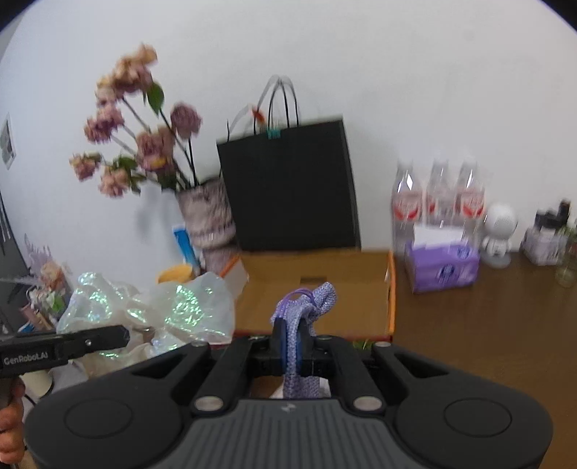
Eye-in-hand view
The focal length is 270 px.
what's the gap in depth from the point at (256, 367) to the point at (453, 270)
=> 345 millimetres
Could you estimate how far the point at (337, 79) is from the camera?
=> 500 millimetres
Could you work out the distance between the point at (208, 200) and the point at (387, 179)?
=> 403 millimetres
Next, the distance between the point at (453, 270) and the point at (256, 367).
=> 469 millimetres
Work out how far the point at (140, 81) is from the camera's viewpoint.
=> 330 millimetres
what is distance of the point at (208, 200) to the camera
=> 595 millimetres
From the camera, how far is the point at (387, 179)?
=> 564 millimetres
What's the spatial distance between the point at (337, 79) and the point at (217, 318)?
=> 520 millimetres
